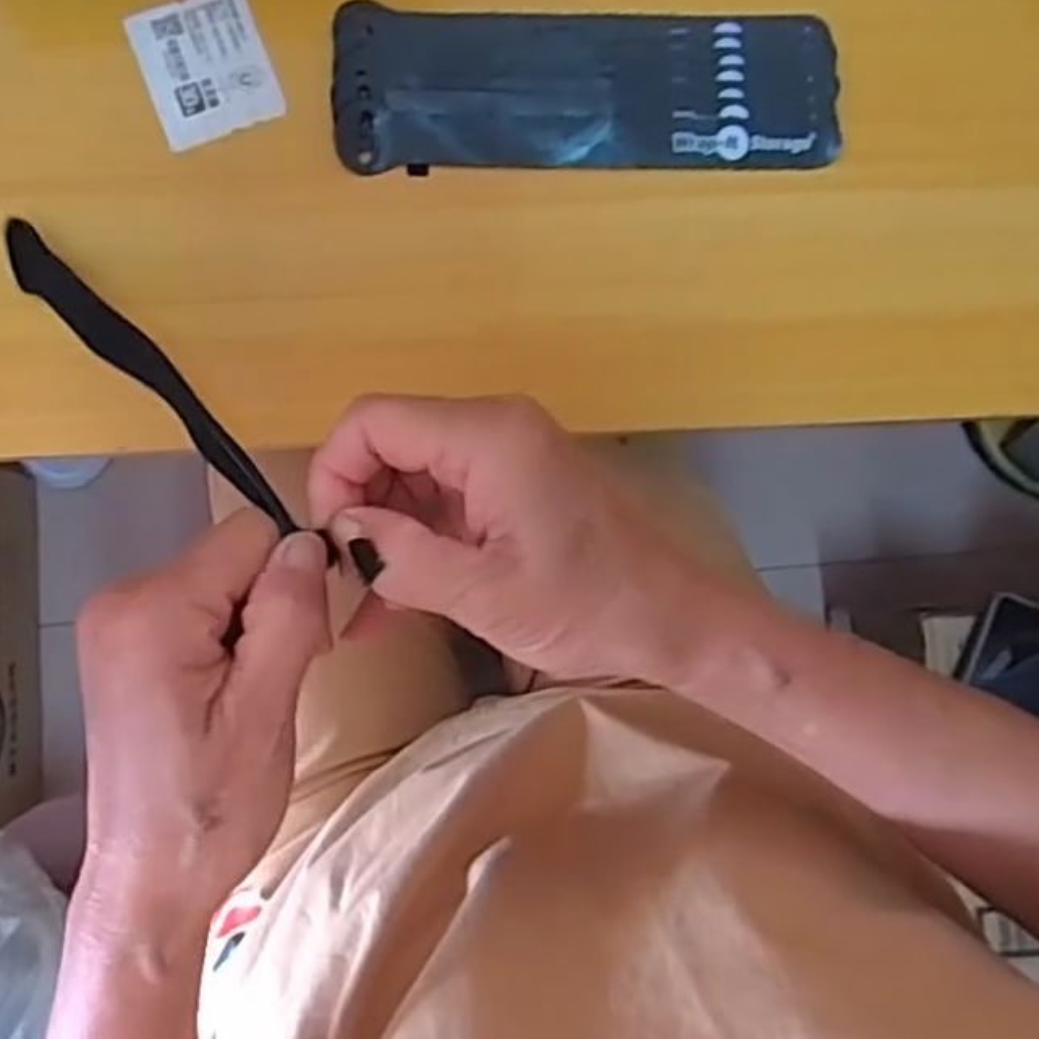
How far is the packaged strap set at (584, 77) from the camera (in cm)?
40.0
